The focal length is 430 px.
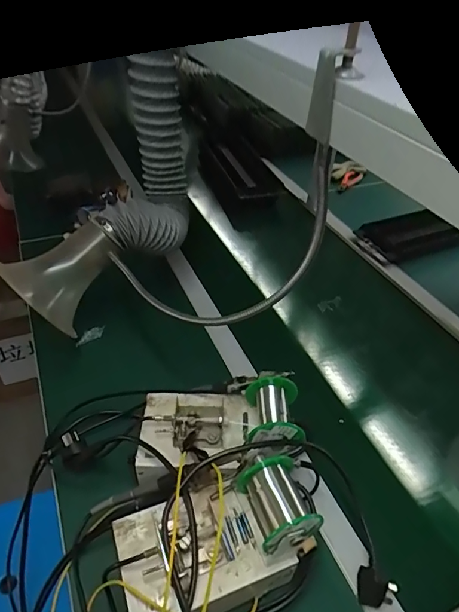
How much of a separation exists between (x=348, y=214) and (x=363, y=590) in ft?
3.466

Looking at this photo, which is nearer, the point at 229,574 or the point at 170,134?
the point at 229,574

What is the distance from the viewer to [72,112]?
1.862m

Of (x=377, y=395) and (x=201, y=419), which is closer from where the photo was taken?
(x=201, y=419)

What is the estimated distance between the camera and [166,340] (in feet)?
3.101

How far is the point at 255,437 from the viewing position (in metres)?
0.517

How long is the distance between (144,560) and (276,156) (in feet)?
4.516

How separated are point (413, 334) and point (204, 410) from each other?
50.2cm

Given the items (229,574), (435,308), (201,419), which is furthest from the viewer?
(435,308)

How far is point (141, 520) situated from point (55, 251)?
1.461 feet

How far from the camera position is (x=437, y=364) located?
85.7 cm

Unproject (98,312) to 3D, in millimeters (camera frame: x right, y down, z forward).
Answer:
(-239, 12, 794)

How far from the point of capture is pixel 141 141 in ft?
2.689

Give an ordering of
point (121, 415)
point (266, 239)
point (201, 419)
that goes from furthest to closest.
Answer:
1. point (266, 239)
2. point (121, 415)
3. point (201, 419)

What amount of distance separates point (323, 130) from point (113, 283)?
0.485 m

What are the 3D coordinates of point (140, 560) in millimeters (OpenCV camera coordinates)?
(-93, 266, 452)

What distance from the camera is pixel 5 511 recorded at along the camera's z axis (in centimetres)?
80.5

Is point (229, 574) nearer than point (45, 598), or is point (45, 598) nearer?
point (229, 574)

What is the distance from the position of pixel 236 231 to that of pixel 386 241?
429mm

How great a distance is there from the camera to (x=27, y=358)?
1.546 meters

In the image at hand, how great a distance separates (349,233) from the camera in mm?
1144

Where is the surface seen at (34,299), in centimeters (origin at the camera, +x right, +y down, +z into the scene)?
(-30.5, -1.1, 67.9)

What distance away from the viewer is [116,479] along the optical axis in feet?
1.922
